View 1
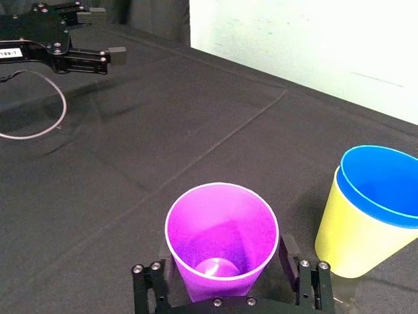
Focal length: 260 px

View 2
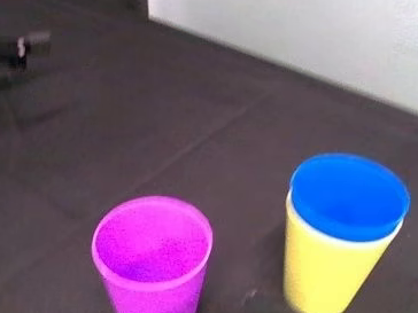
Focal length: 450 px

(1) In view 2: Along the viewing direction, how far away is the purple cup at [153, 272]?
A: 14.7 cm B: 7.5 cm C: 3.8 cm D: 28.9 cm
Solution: D: 28.9 cm
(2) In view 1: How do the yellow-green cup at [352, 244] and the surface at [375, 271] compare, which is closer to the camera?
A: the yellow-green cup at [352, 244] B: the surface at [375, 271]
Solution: A: the yellow-green cup at [352, 244]
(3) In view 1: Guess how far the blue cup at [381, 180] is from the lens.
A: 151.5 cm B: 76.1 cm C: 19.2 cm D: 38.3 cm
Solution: C: 19.2 cm
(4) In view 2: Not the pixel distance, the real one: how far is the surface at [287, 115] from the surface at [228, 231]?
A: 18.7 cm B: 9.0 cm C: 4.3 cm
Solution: A: 18.7 cm
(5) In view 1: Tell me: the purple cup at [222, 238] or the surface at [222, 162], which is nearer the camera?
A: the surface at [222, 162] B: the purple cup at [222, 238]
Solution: B: the purple cup at [222, 238]
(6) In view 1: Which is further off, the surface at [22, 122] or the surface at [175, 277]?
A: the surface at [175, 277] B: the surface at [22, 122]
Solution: B: the surface at [22, 122]
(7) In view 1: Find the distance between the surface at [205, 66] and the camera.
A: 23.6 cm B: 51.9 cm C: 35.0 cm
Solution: B: 51.9 cm
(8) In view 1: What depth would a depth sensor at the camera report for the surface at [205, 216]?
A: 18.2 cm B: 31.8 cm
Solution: A: 18.2 cm
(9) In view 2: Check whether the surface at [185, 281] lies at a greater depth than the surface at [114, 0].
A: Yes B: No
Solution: B: No
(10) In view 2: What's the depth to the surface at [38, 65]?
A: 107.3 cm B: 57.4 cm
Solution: B: 57.4 cm
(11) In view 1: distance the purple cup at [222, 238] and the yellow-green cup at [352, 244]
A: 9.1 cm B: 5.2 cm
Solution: A: 9.1 cm
